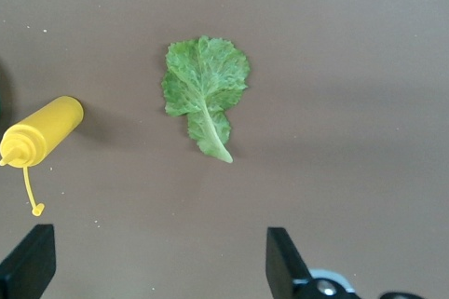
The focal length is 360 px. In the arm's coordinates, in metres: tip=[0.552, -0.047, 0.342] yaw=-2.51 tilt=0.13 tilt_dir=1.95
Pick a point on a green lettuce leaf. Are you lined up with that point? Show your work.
Green lettuce leaf: pixel (202, 84)
Spot straight below the gripper: (185, 89)
Gap right in the picture ≈ 0.024 m
Gap up in the picture ≈ 0.009 m
Picture right, in the arm's axes = (cos(yaw), sin(yaw)) = (cos(-2.51), sin(-2.51)) = (-0.807, -0.590)
Picture up, in the arm's axes = (-sin(yaw), cos(yaw)) = (0.590, -0.807)
Move = gap right · picture right + gap up · picture up = 0.024 · (-0.807, -0.590) + 0.009 · (0.590, -0.807) = (-0.014, -0.021) m
New position = tip + move = (0.552, -0.047) + (-0.014, -0.021) = (0.538, -0.068) m
Distance to move = √((-0.014)² + (-0.021)²) = 0.025 m
Lined up (within 0.02 m)? 0.025 ≥ 0.02, so no
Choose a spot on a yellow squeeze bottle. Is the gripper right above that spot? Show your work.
Yellow squeeze bottle: pixel (31, 139)
Spot straight below the gripper: (185, 89)
Gap right in the picture ≈ -0.153 m
Gap up in the picture ≈ -0.023 m
Picture right, in the arm's axes = (cos(yaw), sin(yaw)) = (cos(-2.51), sin(-2.51)) = (-0.807, -0.590)
Picture up, in the arm's axes = (-sin(yaw), cos(yaw)) = (0.590, -0.807)
Move = gap right · picture right + gap up · picture up = -0.153 · (-0.807, -0.590) + (-0.023) · (0.590, -0.807) = (0.110, 0.109) m
New position = tip + move = (0.552, -0.047) + (0.110, 0.109) = (0.662, 0.062) m
Distance to move = √(0.110² + 0.109²) = 0.155 m
Lined up (within 0.02 m)? 0.155 ≥ 0.02, so no
